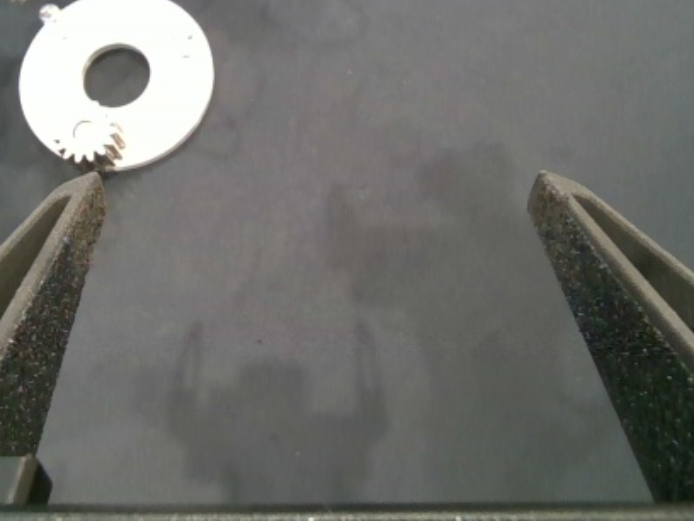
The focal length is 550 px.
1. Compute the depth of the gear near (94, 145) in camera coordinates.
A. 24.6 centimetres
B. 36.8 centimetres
B.
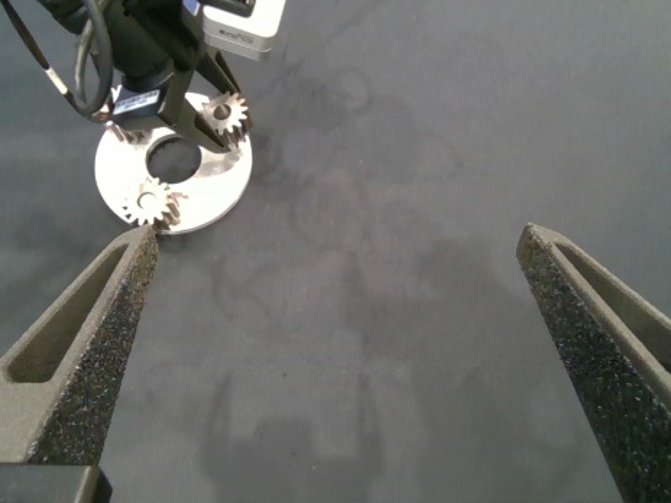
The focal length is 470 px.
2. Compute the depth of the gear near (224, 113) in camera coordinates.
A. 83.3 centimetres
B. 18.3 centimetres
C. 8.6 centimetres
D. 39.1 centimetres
D.
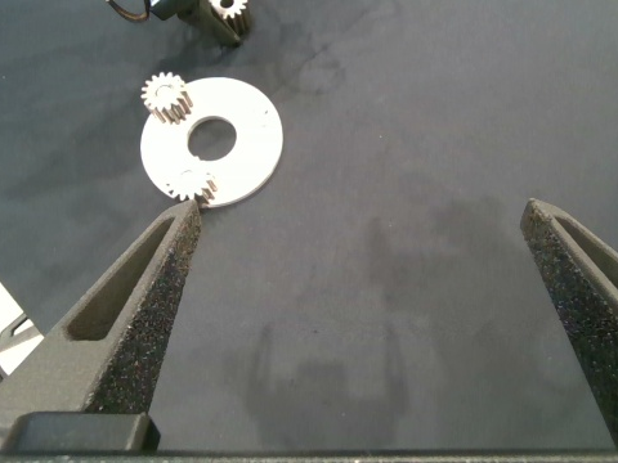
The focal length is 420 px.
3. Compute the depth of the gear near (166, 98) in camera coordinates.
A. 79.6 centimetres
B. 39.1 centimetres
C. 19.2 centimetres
B.
